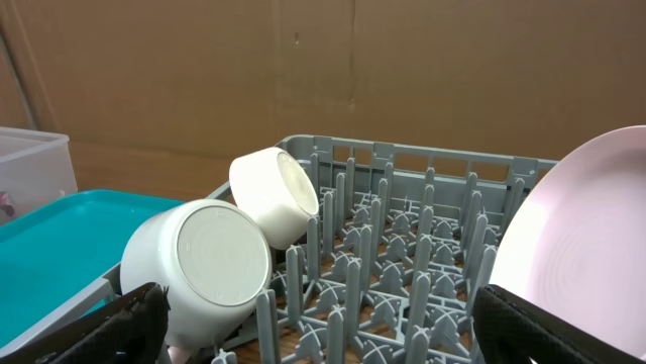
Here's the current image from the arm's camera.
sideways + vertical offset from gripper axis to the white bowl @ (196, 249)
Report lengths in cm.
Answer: 9.2 centimeters left, 7.4 centimeters down
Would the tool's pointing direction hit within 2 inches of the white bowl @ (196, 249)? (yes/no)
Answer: no
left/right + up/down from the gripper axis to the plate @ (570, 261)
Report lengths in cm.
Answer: 19.0 centimeters right, 8.7 centimeters down
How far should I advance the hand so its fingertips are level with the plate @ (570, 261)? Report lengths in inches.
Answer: 5.0 inches
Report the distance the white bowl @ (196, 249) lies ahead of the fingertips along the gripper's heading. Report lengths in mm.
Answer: 125 millimeters
